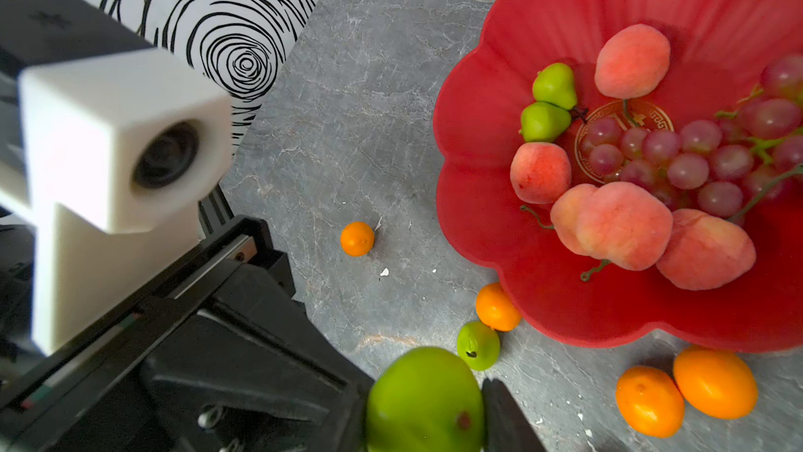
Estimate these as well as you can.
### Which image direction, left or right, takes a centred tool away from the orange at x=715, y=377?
left

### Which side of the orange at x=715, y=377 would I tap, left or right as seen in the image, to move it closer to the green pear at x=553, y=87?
right

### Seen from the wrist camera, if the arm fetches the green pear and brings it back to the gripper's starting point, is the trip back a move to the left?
yes

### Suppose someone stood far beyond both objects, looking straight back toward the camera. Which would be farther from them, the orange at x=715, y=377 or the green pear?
the orange

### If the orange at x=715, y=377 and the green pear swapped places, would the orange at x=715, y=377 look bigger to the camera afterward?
no

